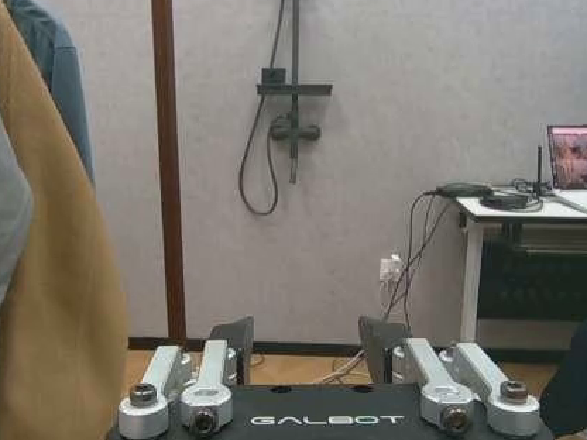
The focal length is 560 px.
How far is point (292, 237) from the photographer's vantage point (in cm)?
225.0

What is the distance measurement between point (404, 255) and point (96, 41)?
1.477 meters

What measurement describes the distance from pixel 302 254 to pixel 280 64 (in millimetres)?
757

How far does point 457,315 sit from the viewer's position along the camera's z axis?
7.467 ft

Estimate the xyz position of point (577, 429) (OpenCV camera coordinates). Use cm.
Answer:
(73.1, 54.0, 144.4)

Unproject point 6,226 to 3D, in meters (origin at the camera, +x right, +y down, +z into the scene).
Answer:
(-0.277, 0.006, 0.526)

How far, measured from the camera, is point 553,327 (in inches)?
89.64

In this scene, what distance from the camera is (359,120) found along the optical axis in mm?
2134

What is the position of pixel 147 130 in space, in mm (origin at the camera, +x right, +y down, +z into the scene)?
(-579, -355, 2180)

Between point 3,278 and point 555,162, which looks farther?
point 555,162

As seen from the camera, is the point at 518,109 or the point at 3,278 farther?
the point at 518,109

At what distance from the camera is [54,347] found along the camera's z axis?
24.78 inches

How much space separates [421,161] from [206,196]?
0.857 metres

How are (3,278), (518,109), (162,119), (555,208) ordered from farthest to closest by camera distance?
(518,109), (555,208), (162,119), (3,278)

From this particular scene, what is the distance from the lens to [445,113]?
2.113 metres

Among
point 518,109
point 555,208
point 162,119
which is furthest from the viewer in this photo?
point 518,109

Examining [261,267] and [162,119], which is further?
[261,267]

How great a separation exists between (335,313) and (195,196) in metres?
0.750

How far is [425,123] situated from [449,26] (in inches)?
14.33

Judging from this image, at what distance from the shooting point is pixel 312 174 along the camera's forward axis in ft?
7.180

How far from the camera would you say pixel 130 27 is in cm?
209.9

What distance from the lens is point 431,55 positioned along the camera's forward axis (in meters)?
2.069

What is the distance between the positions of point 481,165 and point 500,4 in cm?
59.2
